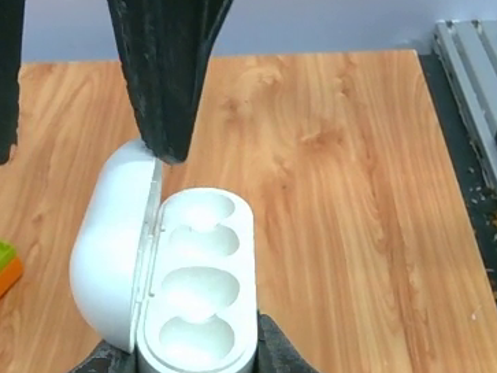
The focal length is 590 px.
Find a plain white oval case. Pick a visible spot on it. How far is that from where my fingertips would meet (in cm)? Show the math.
Where the fingertips would meet: at (199, 323), depth ~ 14.9 cm
Plain white oval case: at (163, 255), depth ~ 12.4 cm
Forward = object depth - fingertip depth = 12.4 - 14.9 = -2.5 cm
Right of the fingertips ~ -0.7 cm
Down from the fingertips ~ -1.7 cm
Total distance = sqrt(forward**2 + right**2 + down**2) = sqrt((-2.5)**2 + (-0.7)**2 + (-1.7)**2) = 3.1 cm
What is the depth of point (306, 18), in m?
0.70
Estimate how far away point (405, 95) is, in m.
0.61
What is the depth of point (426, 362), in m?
0.40
